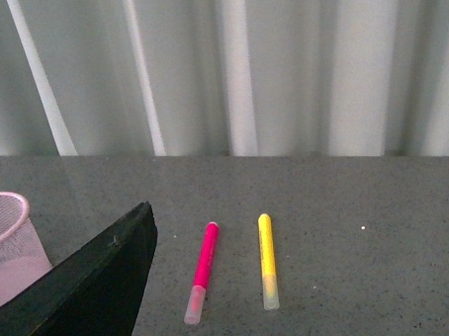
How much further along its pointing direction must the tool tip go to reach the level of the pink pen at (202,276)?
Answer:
~21.5 cm
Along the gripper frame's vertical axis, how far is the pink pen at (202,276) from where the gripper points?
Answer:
Down by 28.5 cm
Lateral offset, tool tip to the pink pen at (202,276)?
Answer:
Left by 9.2 cm
